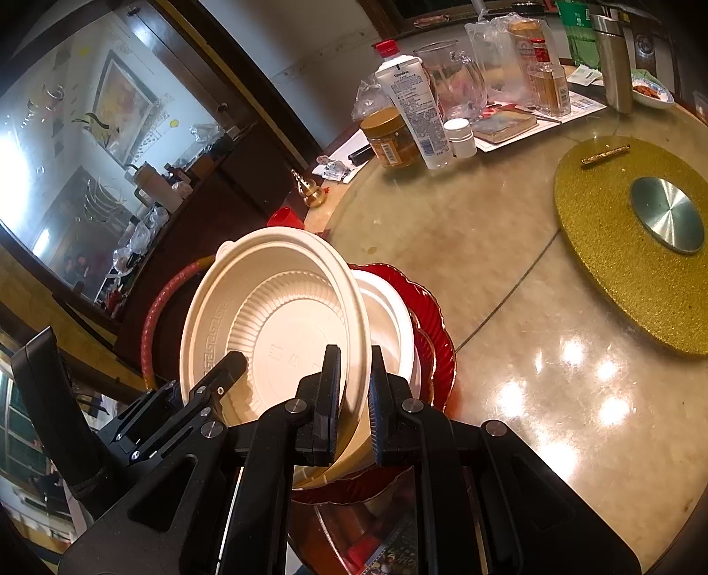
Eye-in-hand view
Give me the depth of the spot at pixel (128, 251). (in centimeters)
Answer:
~85.9cm
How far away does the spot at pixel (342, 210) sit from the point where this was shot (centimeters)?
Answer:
~43.9cm
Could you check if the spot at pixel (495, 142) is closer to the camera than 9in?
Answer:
no
